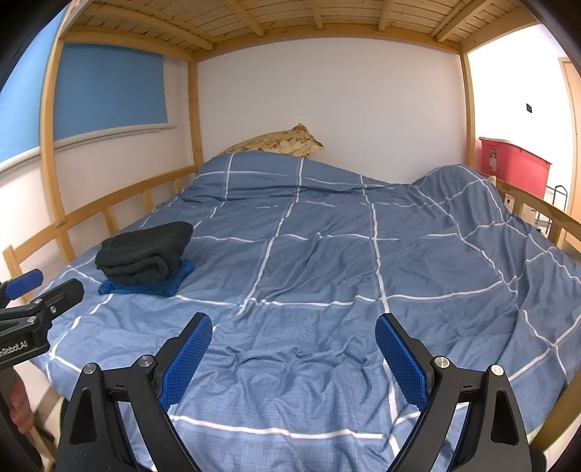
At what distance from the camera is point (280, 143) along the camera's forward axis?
1023 millimetres

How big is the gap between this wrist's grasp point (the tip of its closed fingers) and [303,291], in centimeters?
34.5

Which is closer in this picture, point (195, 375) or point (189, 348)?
point (189, 348)

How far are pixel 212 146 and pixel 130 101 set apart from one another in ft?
2.354

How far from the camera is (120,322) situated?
0.334 metres

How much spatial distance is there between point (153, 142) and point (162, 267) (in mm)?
1163

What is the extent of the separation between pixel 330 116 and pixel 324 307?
1.217m

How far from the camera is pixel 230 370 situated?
0.277 m

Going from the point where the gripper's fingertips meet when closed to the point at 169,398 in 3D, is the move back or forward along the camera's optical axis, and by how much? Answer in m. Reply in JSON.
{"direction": "back", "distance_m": 0.072}

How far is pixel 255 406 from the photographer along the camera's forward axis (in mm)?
220

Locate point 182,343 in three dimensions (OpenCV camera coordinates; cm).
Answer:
(-4.6, 3.9, 8.0)

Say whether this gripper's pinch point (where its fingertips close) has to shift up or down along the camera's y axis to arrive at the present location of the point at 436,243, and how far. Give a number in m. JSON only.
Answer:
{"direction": "up", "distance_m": 0.058}

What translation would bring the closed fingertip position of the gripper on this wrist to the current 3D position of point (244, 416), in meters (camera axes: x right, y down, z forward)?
(-0.058, 0.159, 0.076)

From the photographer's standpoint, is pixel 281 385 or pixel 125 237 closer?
pixel 281 385

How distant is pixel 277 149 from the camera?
3.335 ft

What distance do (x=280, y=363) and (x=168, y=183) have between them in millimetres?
1312

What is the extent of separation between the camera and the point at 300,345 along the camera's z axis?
33.7 centimetres

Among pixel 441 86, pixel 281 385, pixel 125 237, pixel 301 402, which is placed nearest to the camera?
pixel 301 402

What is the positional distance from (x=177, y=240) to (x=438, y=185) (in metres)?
1.165

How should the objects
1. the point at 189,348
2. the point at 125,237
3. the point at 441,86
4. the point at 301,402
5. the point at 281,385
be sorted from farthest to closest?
the point at 441,86, the point at 125,237, the point at 281,385, the point at 301,402, the point at 189,348

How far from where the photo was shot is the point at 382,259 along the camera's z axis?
0.548 metres

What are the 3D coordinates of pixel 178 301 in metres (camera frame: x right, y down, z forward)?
(-0.248, 0.111, 0.430)

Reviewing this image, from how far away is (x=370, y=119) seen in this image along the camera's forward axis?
114.2 centimetres

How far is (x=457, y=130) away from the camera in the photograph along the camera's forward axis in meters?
1.008

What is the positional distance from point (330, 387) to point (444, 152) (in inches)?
59.02

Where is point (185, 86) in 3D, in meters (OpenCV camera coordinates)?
(-0.795, -1.206, 1.174)
